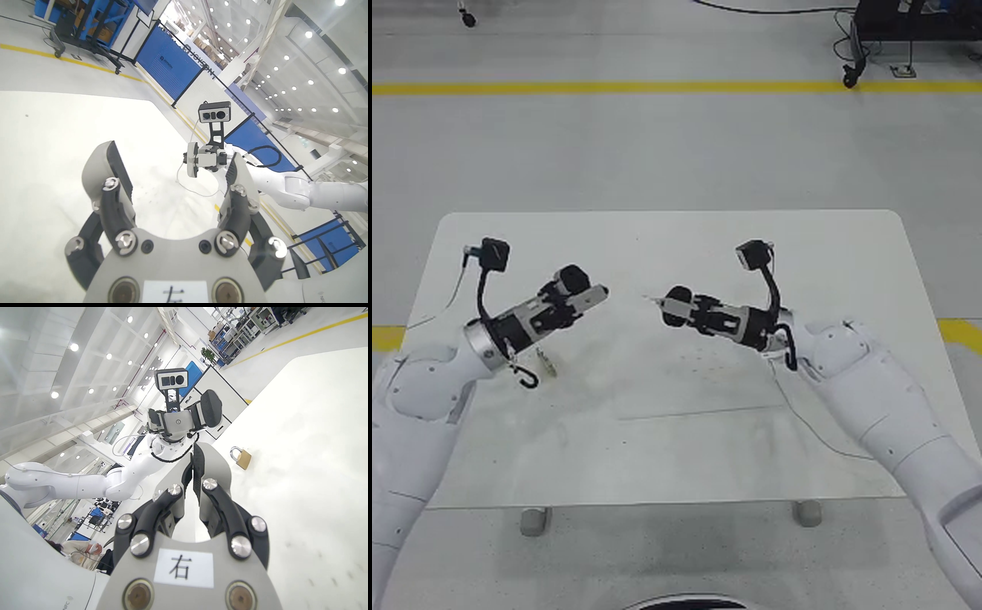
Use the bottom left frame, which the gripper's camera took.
1. What is the direct line distance between the lock near [241, 457] and the surface at [204, 585]? Reply in plain English.
Straight-line distance, the lock near [241, 457] to the surface at [204, 585]: 34.7 centimeters.
2. What's the distance from my viewpoint to the surface at [158, 446]? Reply in plain English.
The surface at [158, 446] appears at a camera distance of 39.8 centimeters.
3. Say the depth of the lock near [241, 457]. Reply in plain English.
The lock near [241, 457] appears at a camera distance of 36.5 centimeters.
4. As seen in the photo, which lies farther from the camera: the surface at [309, 563] or the surface at [139, 464]? Reply in plain English.
Of the surface at [309, 563] and the surface at [139, 464], the one farther from the camera is the surface at [139, 464].
5. In this photo, does the surface at [315, 584] lie less than 30 centimeters from the point the shot was taken from?
Yes.
6. In the actual world, the surface at [139, 464] is how far from the surface at [139, 475]? Reply in plain English.
The vector from the surface at [139, 464] to the surface at [139, 475] has a length of 4.0 centimeters.
7. Please report the distance between the lens and the surface at [204, 585]. Reply in plain English.
The estimated depth of the surface at [204, 585] from the camera is 5.2 centimeters.
